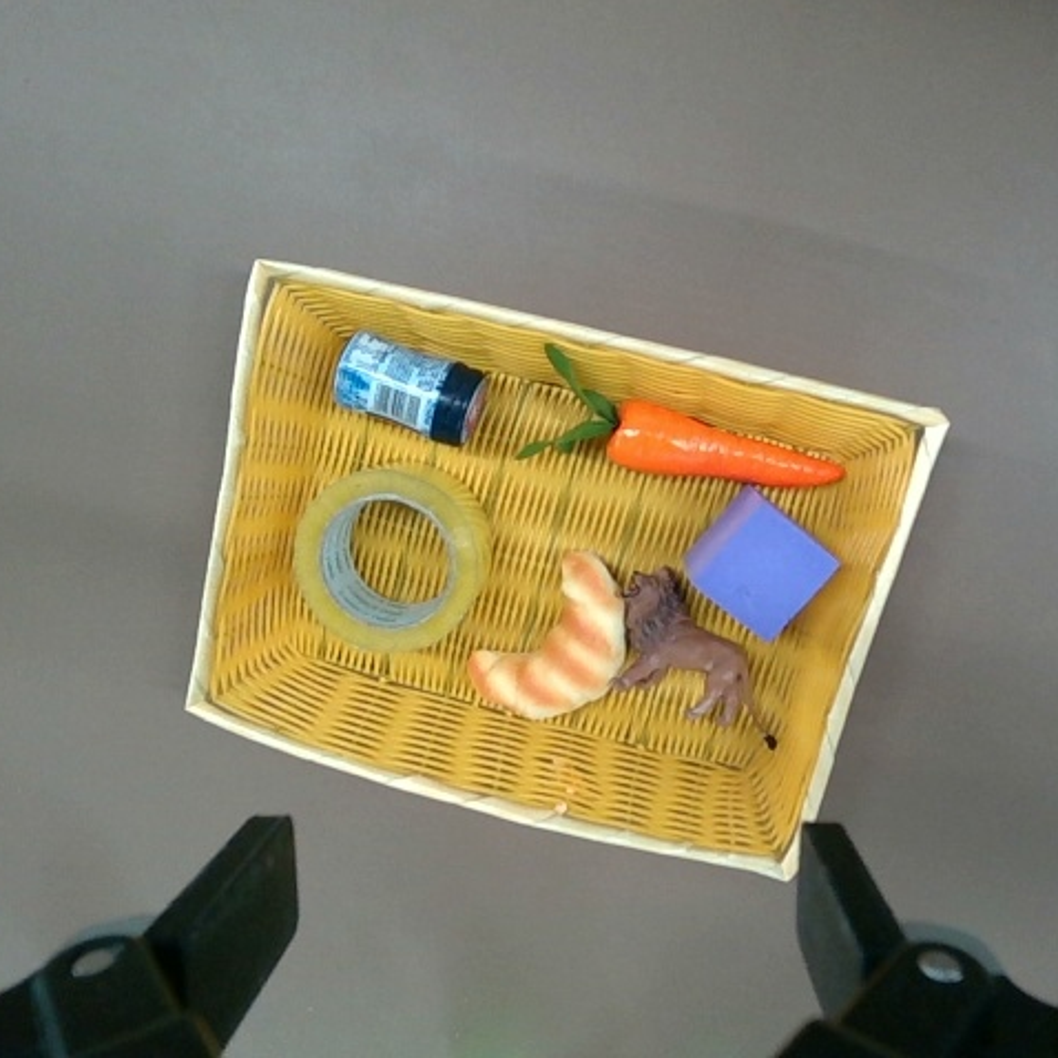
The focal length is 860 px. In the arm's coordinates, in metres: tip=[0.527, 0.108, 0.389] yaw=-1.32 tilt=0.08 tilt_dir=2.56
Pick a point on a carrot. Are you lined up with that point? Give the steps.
Carrot: at (658, 439)
Where the gripper would land: (625, 521)
Offset right in the image ≈ 0.021 m
Offset up in the image ≈ 0.053 m
Image right, in the arm's axes = (cos(yaw), sin(yaw)) = (cos(-1.32), sin(-1.32)) = (0.248, -0.969)
Image up, in the arm's axes = (-sin(yaw), cos(yaw)) = (0.969, 0.248)
Move = offset right × image right + offset up × image up = 0.021 × (0.248, -0.969) + 0.053 × (0.969, 0.248) = (0.057, -0.007) m
New position = tip + move = (0.527, 0.108) + (0.057, -0.007) = (0.584, 0.101) m
Distance to move = √(0.057² + (-0.007)²) = 0.057 m
Lined up (within 0.02 m)? 0.057 ≥ 0.02, so no
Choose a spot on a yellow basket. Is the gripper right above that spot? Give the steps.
Yellow basket: at (623, 771)
Where the gripper would land: (625, 521)
Offset right in the image ≈ -0.001 m
Offset up in the image ≈ -0.159 m
Image right, in the arm's axes = (cos(yaw), sin(yaw)) = (cos(-1.32), sin(-1.32)) = (0.248, -0.969)
Image up, in the arm's axes = (-sin(yaw), cos(yaw)) = (0.969, 0.248)
Move = offset right × image right + offset up × image up = -0.001 × (0.248, -0.969) + (-0.159) × (0.969, 0.248) = (-0.154, -0.038) m
New position = tip + move = (0.527, 0.108) + (-0.154, -0.038) = (0.373, 0.070) m
Distance to move = √((-0.154)² + (-0.038)²) = 0.159 m
Lined up (within 0.02 m)? 0.159 ≥ 0.02, so no
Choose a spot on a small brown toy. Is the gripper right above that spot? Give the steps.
Small brown toy: at (662, 631)
Where the gripper would land: (625, 521)
Offset right in the image ≈ 0.024 m
Offset up in the image ≈ -0.064 m
Image right, in the arm's axes = (cos(yaw), sin(yaw)) = (cos(-1.32), sin(-1.32)) = (0.248, -0.969)
Image up, in the arm's axes = (-sin(yaw), cos(yaw)) = (0.969, 0.248)
Move = offset right × image right + offset up × image up = 0.024 × (0.248, -0.969) + (-0.064) × (0.969, 0.248) = (-0.056, -0.039) m
New position = tip + move = (0.527, 0.108) + (-0.056, -0.039) = (0.471, 0.069) m
Distance to move = √((-0.056)² + (-0.039)²) = 0.068 m
Lined up (within 0.02 m)? 0.068 ≥ 0.02, so no
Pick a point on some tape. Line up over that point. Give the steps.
Tape: at (364, 616)
Where the gripper would land: (625, 521)
Offset right in the image ≈ -0.156 m
Offset up in the image ≈ -0.051 m
Image right, in the arm's axes = (cos(yaw), sin(yaw)) = (cos(-1.32), sin(-1.32)) = (0.248, -0.969)
Image up, in the arm's axes = (-sin(yaw), cos(yaw)) = (0.969, 0.248)
Move = offset right × image right + offset up × image up = -0.156 × (0.248, -0.969) + (-0.051) × (0.969, 0.248) = (-0.088, 0.139) m
New position = tip + move = (0.527, 0.108) + (-0.088, 0.139) = (0.439, 0.247) m
Distance to move = √((-0.088)² + 0.139²) = 0.165 m
Lined up already (within 0.02 m)? 0.165 ≥ 0.02, so no
